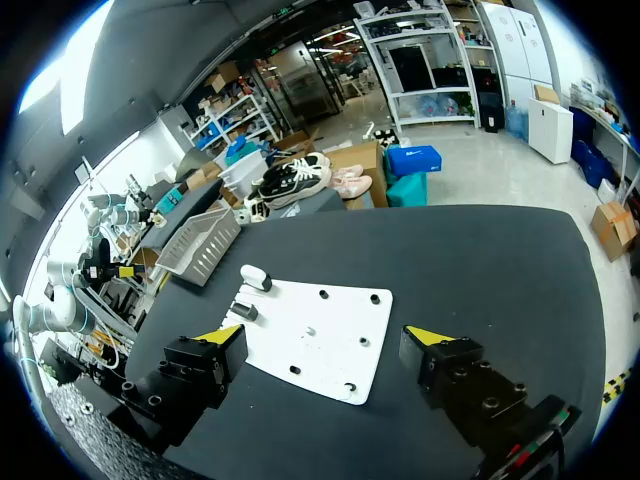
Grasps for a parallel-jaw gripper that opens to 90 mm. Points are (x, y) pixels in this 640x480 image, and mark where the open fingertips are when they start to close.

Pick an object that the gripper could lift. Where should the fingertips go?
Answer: [[245, 284], [275, 279]]

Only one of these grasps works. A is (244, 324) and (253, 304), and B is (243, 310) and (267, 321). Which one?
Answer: A

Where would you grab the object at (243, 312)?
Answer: [[239, 327], [256, 300]]

